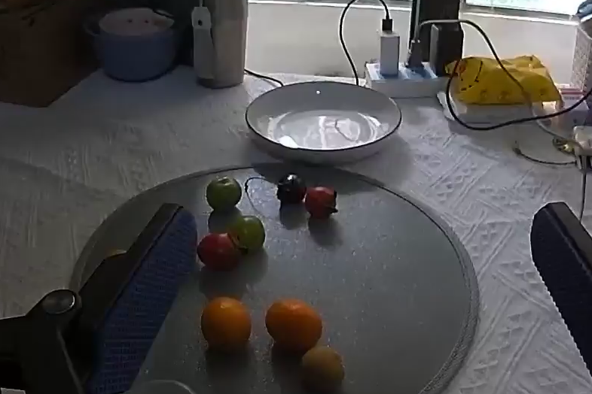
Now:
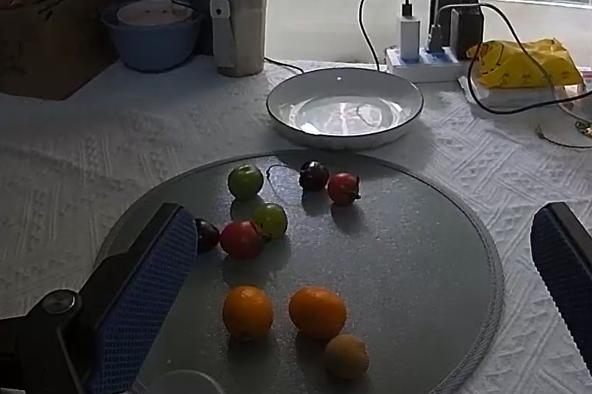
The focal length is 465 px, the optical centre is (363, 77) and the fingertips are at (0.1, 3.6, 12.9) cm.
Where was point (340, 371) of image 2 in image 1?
[315, 382]
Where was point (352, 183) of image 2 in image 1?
[330, 196]
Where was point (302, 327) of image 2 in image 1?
[278, 339]
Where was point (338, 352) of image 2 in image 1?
[313, 364]
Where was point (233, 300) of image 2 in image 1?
[212, 311]
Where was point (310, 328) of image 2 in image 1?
[287, 340]
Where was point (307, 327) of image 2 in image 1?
[284, 339]
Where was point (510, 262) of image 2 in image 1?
[485, 277]
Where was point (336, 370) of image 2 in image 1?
[312, 381]
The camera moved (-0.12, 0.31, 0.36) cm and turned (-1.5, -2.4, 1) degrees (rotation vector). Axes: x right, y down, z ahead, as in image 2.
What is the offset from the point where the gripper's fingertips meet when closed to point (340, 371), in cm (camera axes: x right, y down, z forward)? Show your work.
In image 1: (315, 382)
Lens distortion: too large to triangulate
Estimated depth ≈ 22.7 cm
Right of the camera ≈ -1.3 cm
Down from the camera ≈ 16.8 cm
From the fingertips = (right, down, depth) - fingertips = (-1.3, 16.8, 22.7) - (0.1, 3.6, 12.9) = (-1.4, 13.2, 9.8) cm
Between the fingers? no
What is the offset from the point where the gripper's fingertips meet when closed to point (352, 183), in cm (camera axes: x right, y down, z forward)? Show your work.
In image 1: (330, 196)
Lens distortion: small
Corrected for the turn = (330, 196) rotated by (1.5, 2.4, -1) degrees = (352, 183)
Shift in x = 352 - 352 = 0 px, too small to triangulate
Estimated depth ≈ 38.5 cm
Right of the camera = (x - centre x) * depth / focal length = (352 - 363) * 38.5 / 465 = -0.9 cm
Down from the camera = (y - centre y) * depth / focal length = (183 - 77) * 38.5 / 465 = 8.8 cm
From the fingertips = (right, down, depth) - fingertips = (-0.9, 8.8, 38.5) - (0.1, 3.6, 12.9) = (-1.0, 5.2, 25.6) cm
Between the fingers? no
